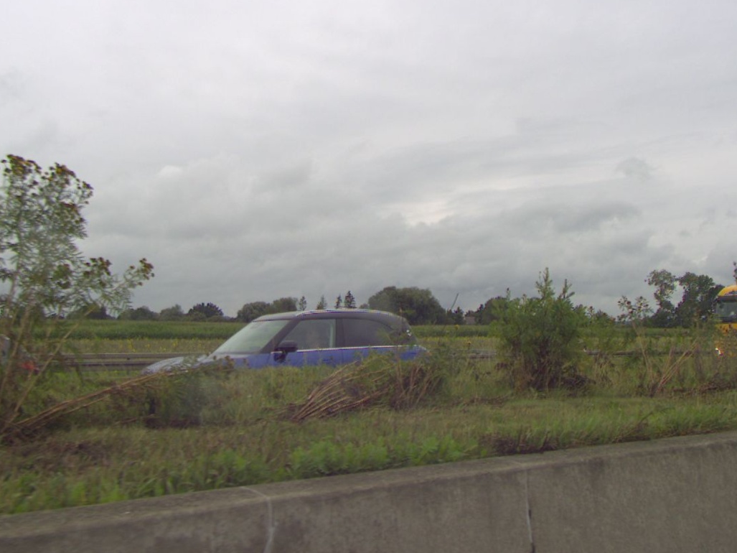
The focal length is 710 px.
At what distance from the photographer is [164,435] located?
312cm

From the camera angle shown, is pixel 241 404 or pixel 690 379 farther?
pixel 690 379

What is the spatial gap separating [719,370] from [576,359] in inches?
99.8

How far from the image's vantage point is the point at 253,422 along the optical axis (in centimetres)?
375

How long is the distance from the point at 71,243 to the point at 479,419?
7.81ft

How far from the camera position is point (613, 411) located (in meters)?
4.05

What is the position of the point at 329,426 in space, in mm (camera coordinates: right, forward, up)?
(-199, 3496, -720)

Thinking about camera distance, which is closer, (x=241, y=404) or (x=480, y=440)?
(x=480, y=440)

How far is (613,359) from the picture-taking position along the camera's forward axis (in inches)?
277

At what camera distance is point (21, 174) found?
3.59 meters

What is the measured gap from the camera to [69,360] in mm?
3508

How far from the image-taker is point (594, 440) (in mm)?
3327

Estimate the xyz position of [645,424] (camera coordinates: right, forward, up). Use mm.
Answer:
(1334, 3542, -694)

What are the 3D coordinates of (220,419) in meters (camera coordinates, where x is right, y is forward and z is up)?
(-0.83, 3.86, -0.77)

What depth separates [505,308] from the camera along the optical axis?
5.79m

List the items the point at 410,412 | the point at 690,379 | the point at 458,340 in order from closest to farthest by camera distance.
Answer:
the point at 410,412, the point at 458,340, the point at 690,379

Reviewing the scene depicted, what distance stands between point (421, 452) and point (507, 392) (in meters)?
2.63

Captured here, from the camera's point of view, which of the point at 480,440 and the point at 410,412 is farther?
the point at 410,412

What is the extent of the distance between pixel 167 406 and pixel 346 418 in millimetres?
998

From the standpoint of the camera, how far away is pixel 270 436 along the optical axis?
3361mm

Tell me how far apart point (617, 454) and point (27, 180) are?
3.14 meters

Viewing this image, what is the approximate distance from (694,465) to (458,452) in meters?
1.29

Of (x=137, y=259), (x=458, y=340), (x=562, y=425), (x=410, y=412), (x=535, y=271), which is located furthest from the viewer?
(x=535, y=271)
